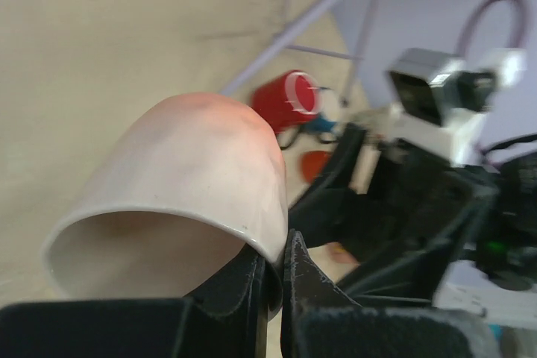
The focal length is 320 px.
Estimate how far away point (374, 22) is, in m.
0.722
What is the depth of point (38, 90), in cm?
33.4
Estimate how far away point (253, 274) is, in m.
0.091
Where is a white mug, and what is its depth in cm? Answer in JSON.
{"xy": [182, 199], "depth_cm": 9.7}
